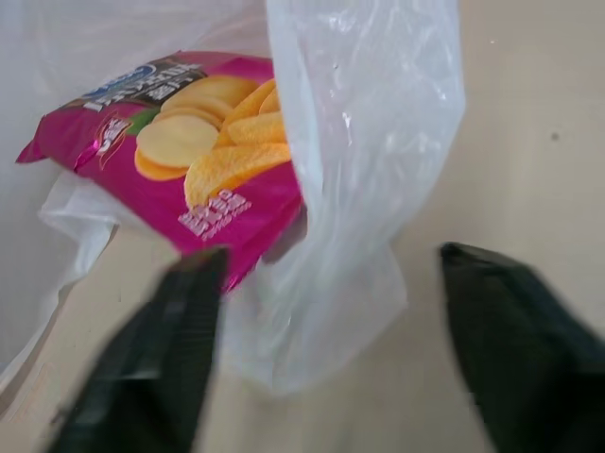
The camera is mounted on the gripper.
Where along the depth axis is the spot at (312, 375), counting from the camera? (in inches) 4.8 inches
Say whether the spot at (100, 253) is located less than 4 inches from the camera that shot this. no
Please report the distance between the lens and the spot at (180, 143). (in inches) 6.3 inches
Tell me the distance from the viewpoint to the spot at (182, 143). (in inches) 6.3 inches
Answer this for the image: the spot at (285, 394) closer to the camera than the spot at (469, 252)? no
